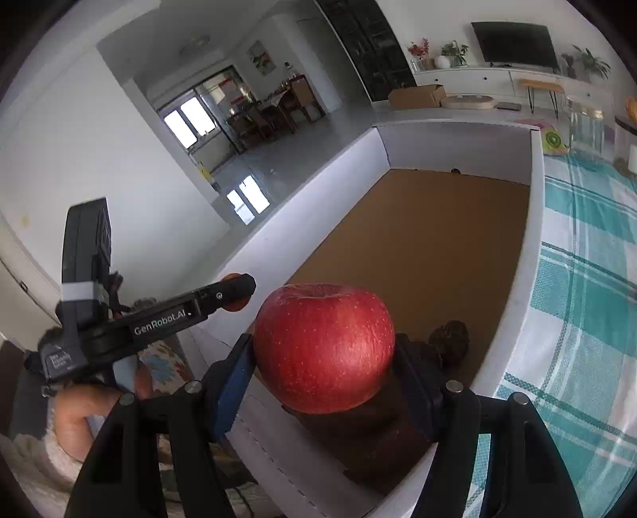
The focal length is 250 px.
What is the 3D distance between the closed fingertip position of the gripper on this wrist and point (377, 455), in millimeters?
106

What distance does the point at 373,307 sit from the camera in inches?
3.80

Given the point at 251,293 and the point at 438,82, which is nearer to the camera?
the point at 251,293

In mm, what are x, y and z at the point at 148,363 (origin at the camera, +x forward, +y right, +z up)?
(580, -537, -274)

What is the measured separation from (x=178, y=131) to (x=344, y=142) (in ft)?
11.870

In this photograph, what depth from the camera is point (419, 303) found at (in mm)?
243

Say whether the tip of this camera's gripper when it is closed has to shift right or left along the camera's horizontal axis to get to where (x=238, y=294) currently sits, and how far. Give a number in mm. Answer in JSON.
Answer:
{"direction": "left", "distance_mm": 64}

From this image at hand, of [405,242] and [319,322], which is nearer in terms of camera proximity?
[319,322]

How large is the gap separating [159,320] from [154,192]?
1.888 metres

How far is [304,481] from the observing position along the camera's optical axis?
0.115 meters

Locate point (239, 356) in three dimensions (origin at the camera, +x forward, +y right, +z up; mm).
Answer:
(90, -33, -33)

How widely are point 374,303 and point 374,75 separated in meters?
3.460

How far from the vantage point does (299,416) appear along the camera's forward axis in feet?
0.719

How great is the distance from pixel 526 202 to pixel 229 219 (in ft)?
7.793

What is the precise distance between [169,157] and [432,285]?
1.913 m

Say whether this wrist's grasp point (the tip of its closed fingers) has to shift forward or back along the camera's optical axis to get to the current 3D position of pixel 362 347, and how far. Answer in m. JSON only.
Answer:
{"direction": "back", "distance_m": 0.045}

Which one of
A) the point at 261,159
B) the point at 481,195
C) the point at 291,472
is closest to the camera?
the point at 291,472

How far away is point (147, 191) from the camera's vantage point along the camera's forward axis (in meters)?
1.407

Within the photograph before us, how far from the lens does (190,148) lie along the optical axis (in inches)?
153.65

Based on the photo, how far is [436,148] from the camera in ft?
1.126

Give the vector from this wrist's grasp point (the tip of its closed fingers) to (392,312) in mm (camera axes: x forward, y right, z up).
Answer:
(123, 74, -4)

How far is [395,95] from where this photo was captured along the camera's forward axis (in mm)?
2138

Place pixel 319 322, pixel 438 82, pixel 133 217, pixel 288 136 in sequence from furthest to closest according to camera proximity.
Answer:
1. pixel 288 136
2. pixel 438 82
3. pixel 133 217
4. pixel 319 322

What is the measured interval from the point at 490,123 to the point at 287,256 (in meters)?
0.365

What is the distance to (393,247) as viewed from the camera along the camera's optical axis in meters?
0.310

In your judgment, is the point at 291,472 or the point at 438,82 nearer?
the point at 291,472

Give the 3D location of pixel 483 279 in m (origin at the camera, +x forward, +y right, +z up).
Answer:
(0.221, 0.171, -0.005)
